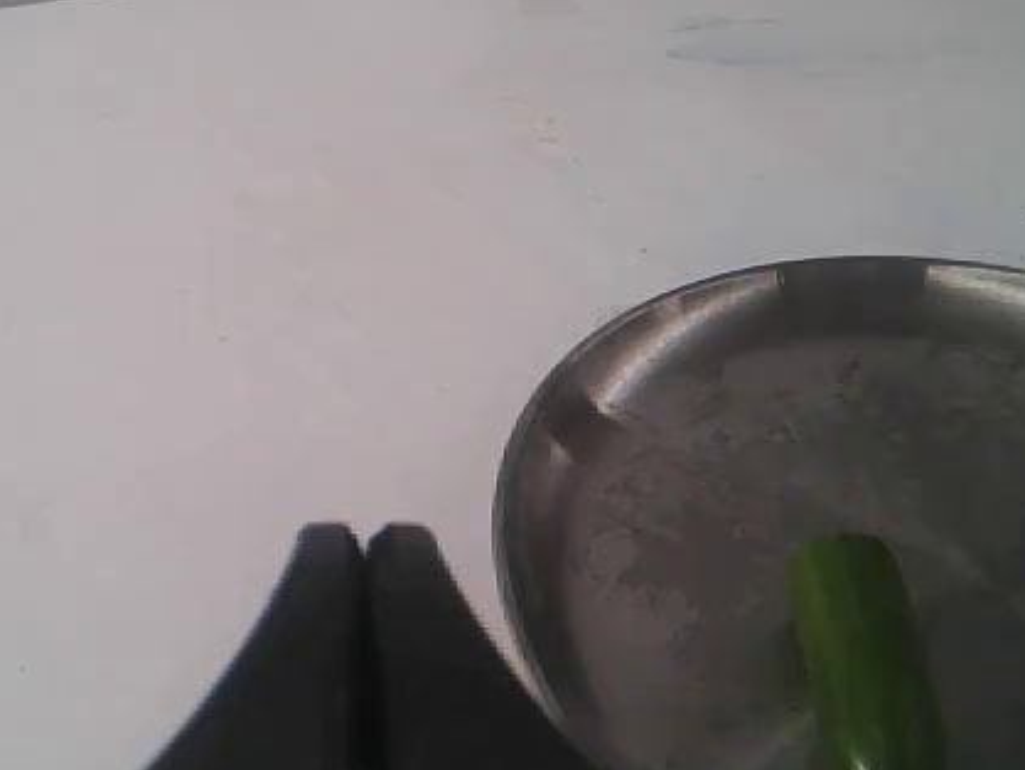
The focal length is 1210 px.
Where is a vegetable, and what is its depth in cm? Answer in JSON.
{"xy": [873, 694], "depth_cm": 26.0}
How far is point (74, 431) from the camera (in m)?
0.38
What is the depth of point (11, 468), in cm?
36.5
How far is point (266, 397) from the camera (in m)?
0.38
